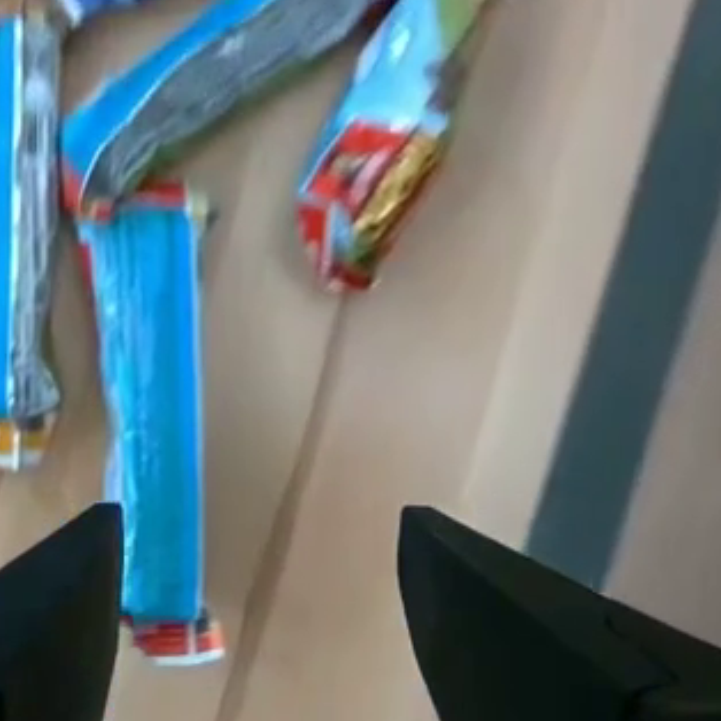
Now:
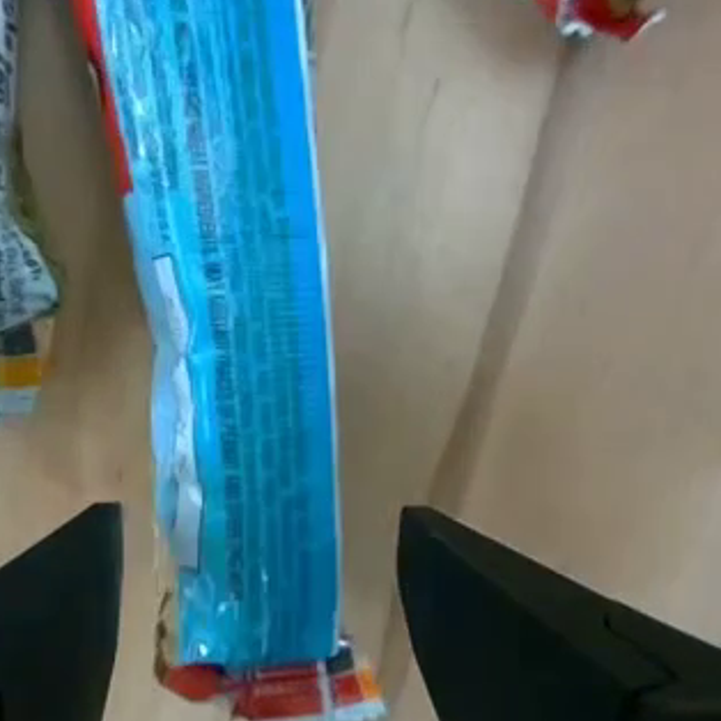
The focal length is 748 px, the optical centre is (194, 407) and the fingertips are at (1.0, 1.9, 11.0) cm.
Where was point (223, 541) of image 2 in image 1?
[135, 533]
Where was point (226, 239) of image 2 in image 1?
[145, 376]
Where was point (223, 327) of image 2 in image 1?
[141, 419]
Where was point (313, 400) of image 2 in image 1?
[190, 459]
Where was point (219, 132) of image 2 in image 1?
[145, 324]
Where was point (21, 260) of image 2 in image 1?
[42, 380]
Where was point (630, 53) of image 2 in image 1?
[378, 296]
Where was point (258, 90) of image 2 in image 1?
[167, 306]
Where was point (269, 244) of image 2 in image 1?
[167, 379]
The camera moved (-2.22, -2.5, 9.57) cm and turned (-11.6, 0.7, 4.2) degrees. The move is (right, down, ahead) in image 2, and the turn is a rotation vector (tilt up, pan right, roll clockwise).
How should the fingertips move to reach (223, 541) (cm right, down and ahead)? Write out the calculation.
Same point in image 1: (135, 533)
Lens distortion: small
Without the rotation = (135, 533) rotated by (11.6, -0.7, -4.2) degrees = (130, 385)
Shift in y = 385 - 541 = -156 px
Pixels from centre = 385 - 407 = -22 px
Depth = (focal length · move down - pixels from centre · move ahead) / shift = (748 · (-2.5) - (-22) · 9.57) / (-156) = (-1870 - (-210.54)) / (-156) = -1659.46 / (-156) = 10.6 cm
Right of the camera = (x - centre x) · depth / focal length = (223 - 194) · 10.6 / 748 = 0.4 cm
Down from the camera = (y - centre y) · depth / focal length = (541 - 407) · 10.6 / 748 = 1.9 cm
From the fingertips = (right, down, depth) - fingertips = (0.4, 1.9, 10.6) - (1.0, 1.9, 11.0) = (-0.6, 0.0, -0.4) cm
Between the fingers? yes
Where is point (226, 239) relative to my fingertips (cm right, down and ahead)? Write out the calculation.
Same point in image 1: (145, 376)
Lens distortion: small
Without the rotation = (145, 376) rotated by (11.6, -0.7, -4.2) degrees = (126, 225)
Shift in x = 126 - 226 = -100 px
Pixels from centre = 126 - 194 = -68 px
Depth = (focal length · move right - pixels from centre · move ahead) / shift = (748 · (-2.22) - (-68) · 9.57) / (-100) = (-1660.56 - (-650.76)) / (-100) = -1009.8 / (-100) = 10.1 cm
Right of the camera = (x - centre x) · depth / focal length = (226 - 194) · 10.1 / 748 = 0.4 cm
Down from the camera = (y - centre y) · depth / focal length = (239 - 407) · 10.1 / 748 = -2.3 cm
From the fingertips = (right, down, depth) - fingertips = (0.4, -2.3, 10.1) - (1.0, 1.9, 11.0) = (-0.6, -4.2, -0.9) cm
Between the fingers? no
